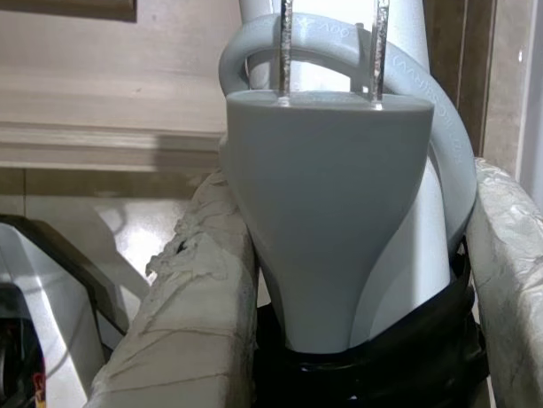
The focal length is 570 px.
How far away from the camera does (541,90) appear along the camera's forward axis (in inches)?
22.16

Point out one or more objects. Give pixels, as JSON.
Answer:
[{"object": "plug", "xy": [328, 200]}]

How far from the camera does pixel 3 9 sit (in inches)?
29.60

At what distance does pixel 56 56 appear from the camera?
2.540 ft

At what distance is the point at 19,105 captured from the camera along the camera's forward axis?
0.779 m

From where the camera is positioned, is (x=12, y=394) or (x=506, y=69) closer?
(x=506, y=69)

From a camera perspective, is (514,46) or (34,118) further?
(34,118)

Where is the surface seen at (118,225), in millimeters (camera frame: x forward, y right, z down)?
(1106, -286, 41)

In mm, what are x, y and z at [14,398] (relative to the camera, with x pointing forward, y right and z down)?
(938, -405, 308)

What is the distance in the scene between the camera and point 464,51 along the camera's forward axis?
2.033ft

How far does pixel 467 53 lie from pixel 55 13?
0.516 meters

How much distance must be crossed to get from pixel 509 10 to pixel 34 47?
582 millimetres

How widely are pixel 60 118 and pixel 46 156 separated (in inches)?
2.49

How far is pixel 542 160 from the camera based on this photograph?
1.824 ft

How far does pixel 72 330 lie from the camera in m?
0.893

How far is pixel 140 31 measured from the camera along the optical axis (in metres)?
0.782

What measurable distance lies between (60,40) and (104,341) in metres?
0.476

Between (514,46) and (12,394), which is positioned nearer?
(514,46)
